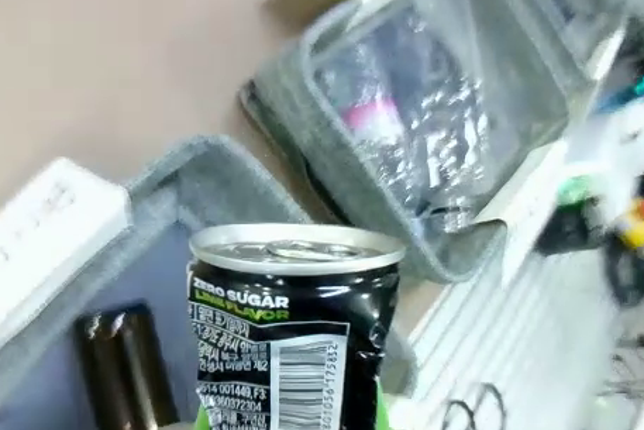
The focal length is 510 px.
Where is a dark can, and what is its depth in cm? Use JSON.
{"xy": [289, 301], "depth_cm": 10.2}
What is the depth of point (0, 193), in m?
0.34
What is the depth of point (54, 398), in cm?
34.0
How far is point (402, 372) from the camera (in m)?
0.33
